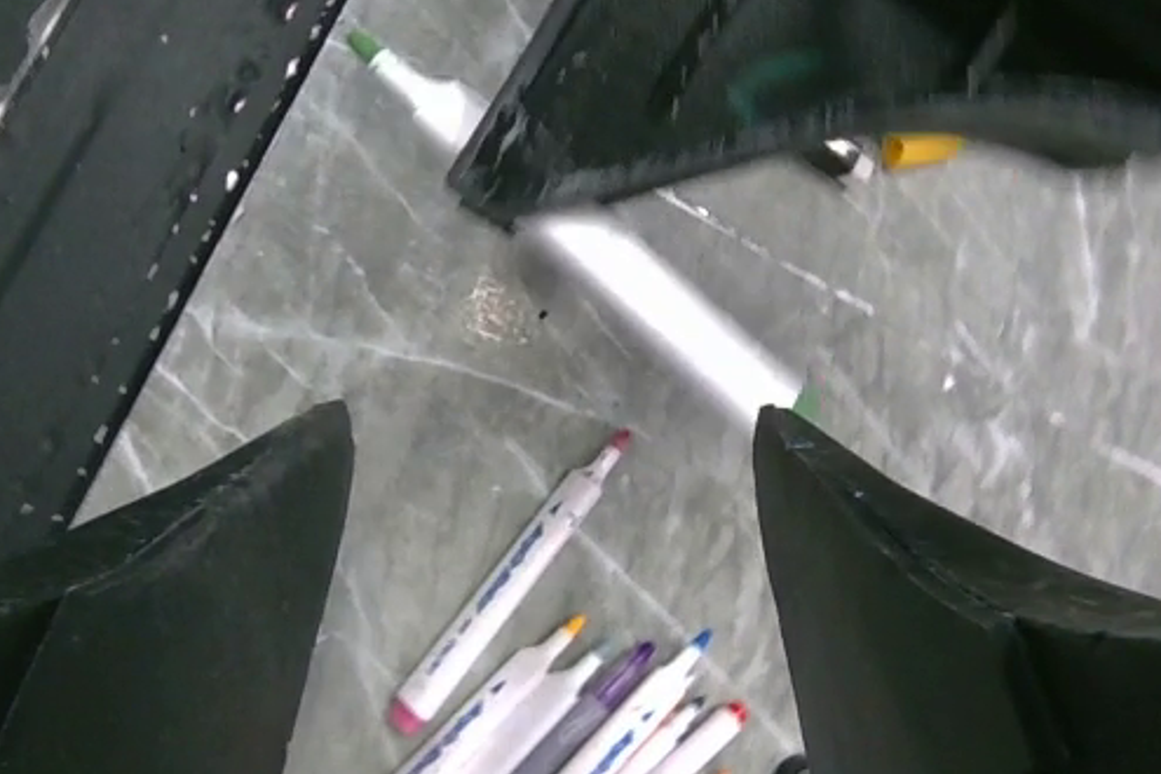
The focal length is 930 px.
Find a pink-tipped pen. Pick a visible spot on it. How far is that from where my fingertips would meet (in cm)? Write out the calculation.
Where the fingertips would meet: at (547, 428), depth ≈ 14.9 cm
Pink-tipped pen: at (512, 580), depth ≈ 28.4 cm
Ahead = object depth - fingertip depth = 28.4 - 14.9 = 13.5 cm
Right of the fingertips ≈ -1.5 cm
Down from the fingertips ≈ 6.3 cm
Distance = sqrt(ahead^2 + right^2 + down^2) = sqrt(13.5^2 + (-1.5)^2 + 6.3^2) = 15.0 cm
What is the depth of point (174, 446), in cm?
26.2
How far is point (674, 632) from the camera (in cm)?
31.0
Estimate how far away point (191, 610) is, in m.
0.090
